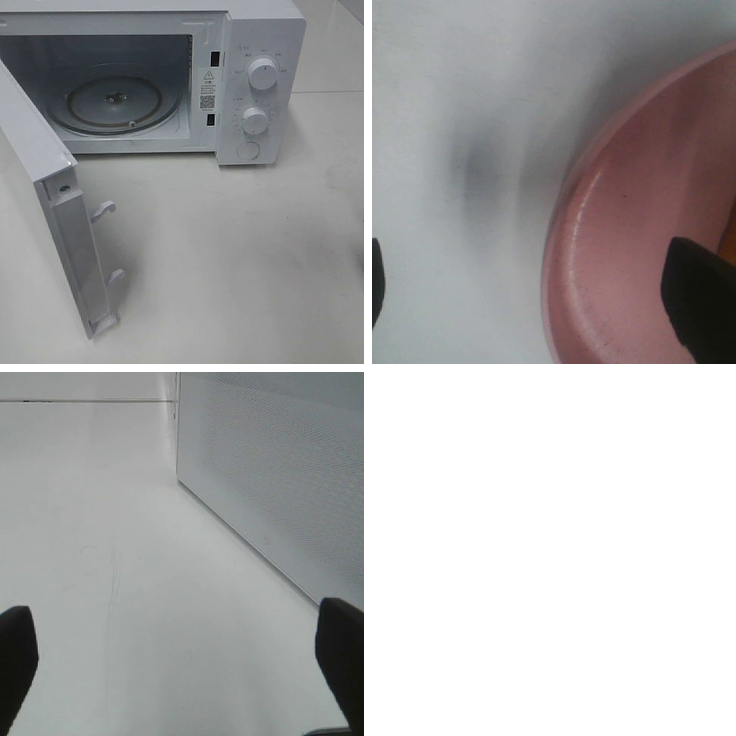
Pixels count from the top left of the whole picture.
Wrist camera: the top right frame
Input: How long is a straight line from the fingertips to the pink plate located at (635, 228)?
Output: 8.4 centimeters.
